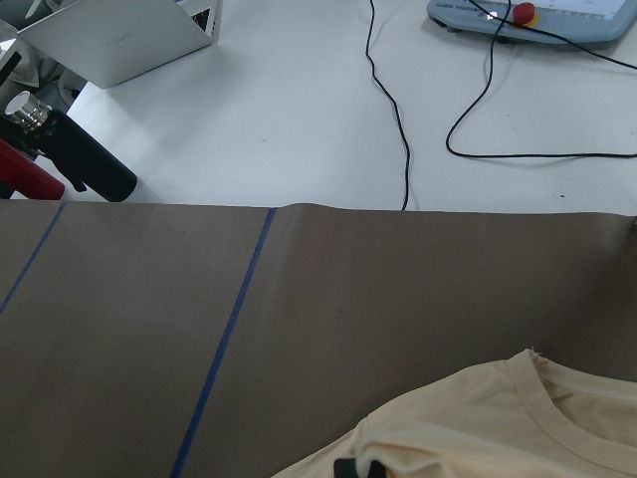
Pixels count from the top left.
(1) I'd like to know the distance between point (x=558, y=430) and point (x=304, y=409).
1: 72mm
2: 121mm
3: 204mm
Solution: 3
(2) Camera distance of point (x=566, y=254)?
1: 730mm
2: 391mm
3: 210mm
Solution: 2
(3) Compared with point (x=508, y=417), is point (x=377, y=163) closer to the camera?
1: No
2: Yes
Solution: 1
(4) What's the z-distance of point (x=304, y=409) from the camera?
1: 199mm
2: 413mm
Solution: 2
